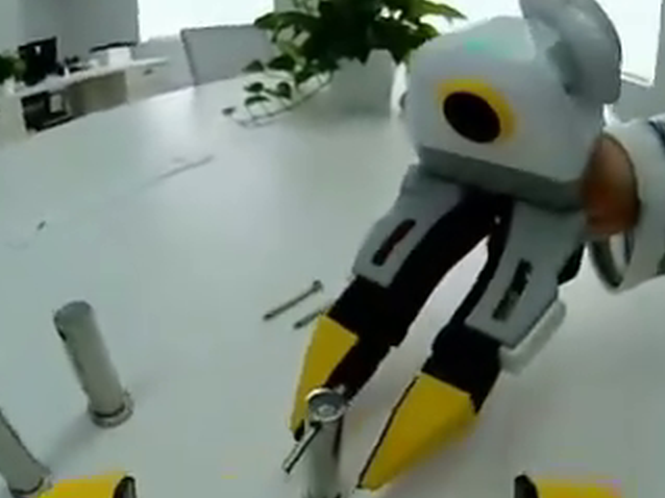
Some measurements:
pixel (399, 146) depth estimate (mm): 633
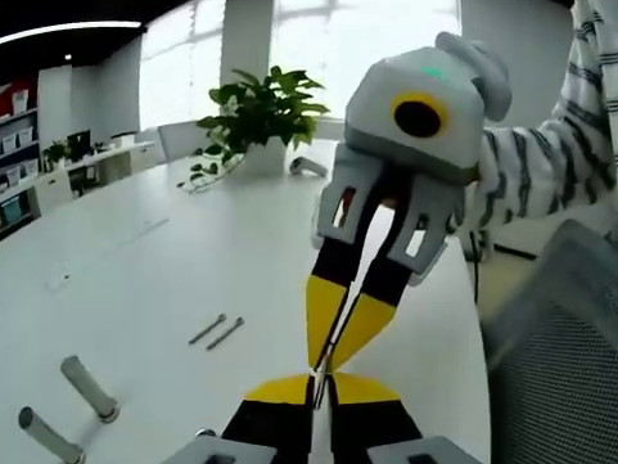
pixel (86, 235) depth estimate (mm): 449
